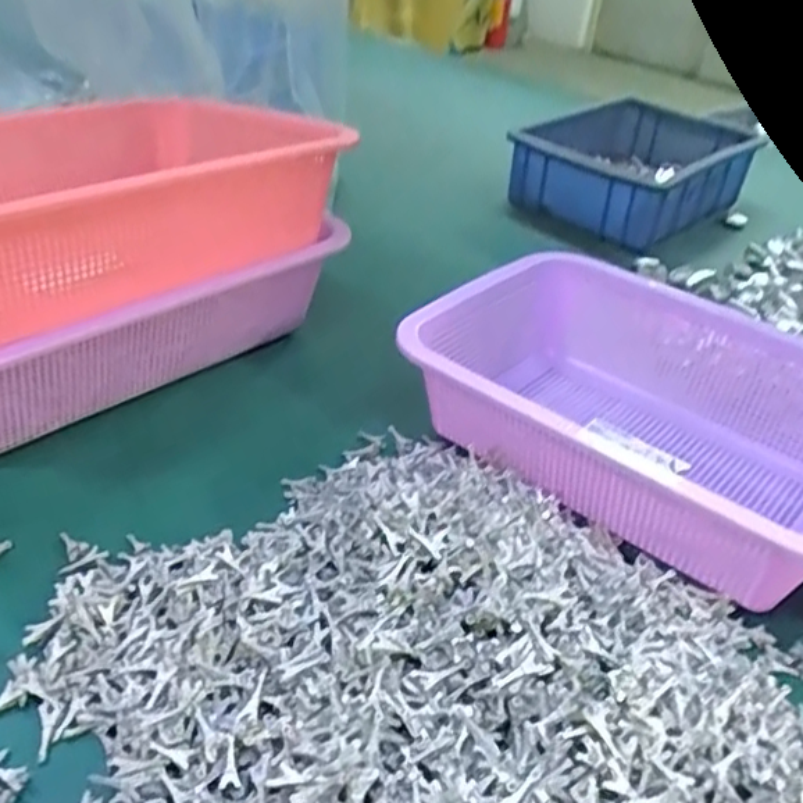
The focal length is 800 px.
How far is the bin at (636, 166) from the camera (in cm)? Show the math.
Edges: (508, 134), (739, 193)
Actual size ≈ 25.3 cm
Size in the image = √((739 − 508)² + (193 − 134)²) = 238 px
Distance = focal length × actual size ÷ size in the image = 800 × 25.3 ÷ 238 = 85.0 cm
